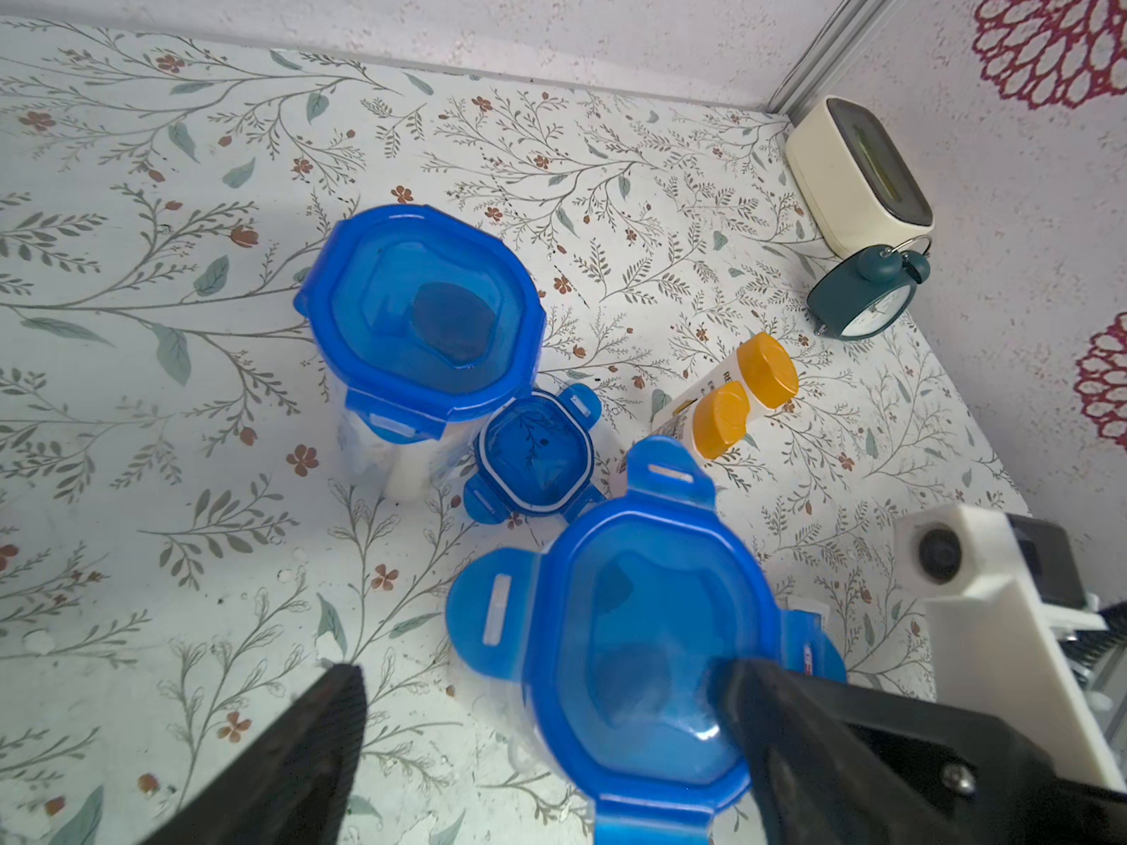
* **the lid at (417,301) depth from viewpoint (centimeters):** 18
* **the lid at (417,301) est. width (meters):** 0.09
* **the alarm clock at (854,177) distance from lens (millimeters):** 558
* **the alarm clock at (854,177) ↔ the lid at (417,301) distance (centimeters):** 59
